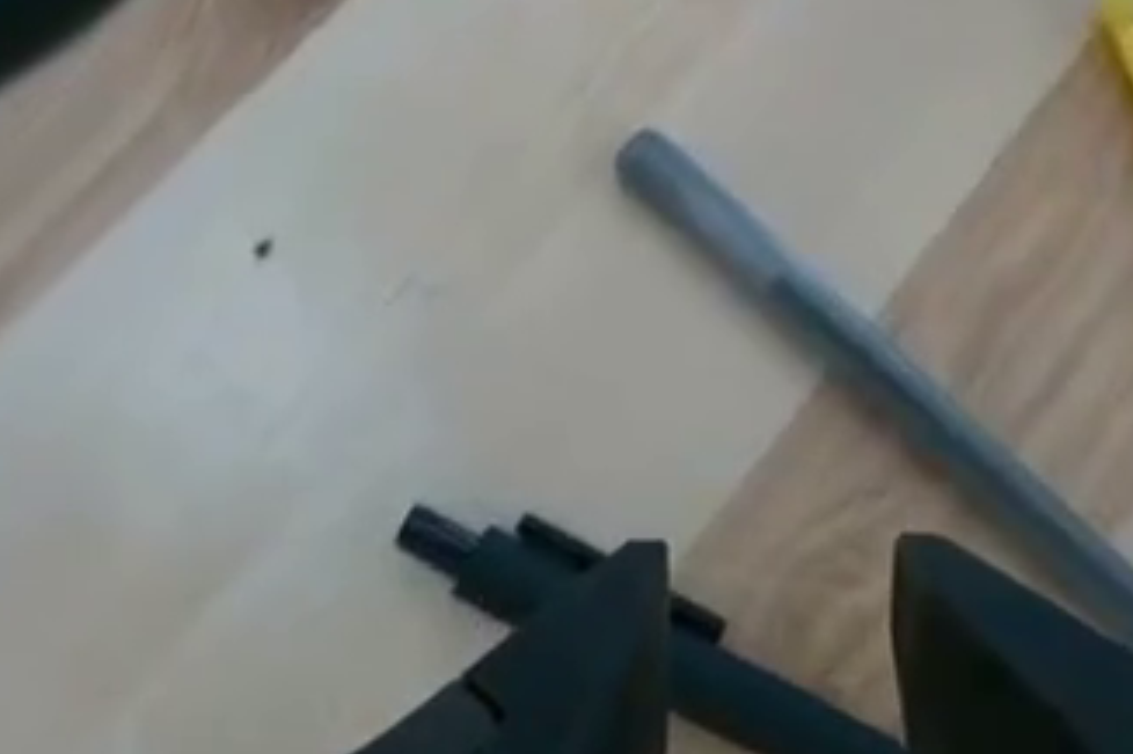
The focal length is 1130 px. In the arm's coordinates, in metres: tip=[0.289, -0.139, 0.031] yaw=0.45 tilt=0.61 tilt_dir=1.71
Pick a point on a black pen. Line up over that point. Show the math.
Black pen: at (714, 672)
Spot straight below the gripper: (698, 610)
Offset right in the picture ≈ 0.001 m
Offset up in the picture ≈ -0.008 m
Picture right, in the arm's axes = (cos(yaw), sin(yaw)) = (cos(0.45), sin(0.45)) = (0.900, 0.435)
Picture up, in the arm's axes = (-sin(yaw), cos(yaw)) = (-0.435, 0.900)
Move = offset right × picture right + offset up × picture up = 0.001 × (0.900, 0.435) + (-0.008) × (-0.435, 0.900) = (0.004, -0.007) m
New position = tip + move = (0.289, -0.139) + (0.004, -0.007) = (0.293, -0.146) m
Length of the move = √(0.004² + (-0.007)²) = 0.008 m
Lined up to begin with (within 0.02 m)? 0.008 < 0.02, so yes
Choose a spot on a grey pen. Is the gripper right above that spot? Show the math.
Grey pen: at (929, 436)
Spot straight below the gripper: (698, 610)
Offset right in the picture ≈ 0.033 m
Offset up in the picture ≈ 0.024 m
Picture right, in the arm's axes = (cos(yaw), sin(yaw)) = (cos(0.45), sin(0.45)) = (0.900, 0.435)
Picture up, in the arm's axes = (-sin(yaw), cos(yaw)) = (-0.435, 0.900)
Move = offset right × picture right + offset up × picture up = 0.033 × (0.900, 0.435) + 0.024 × (-0.435, 0.900) = (0.019, 0.036) m
New position = tip + move = (0.289, -0.139) + (0.019, 0.036) = (0.308, -0.103) m
Length of the move = √(0.019² + 0.036²) = 0.041 m
Lined up (within 0.02 m)? 0.041 ≥ 0.02, so no
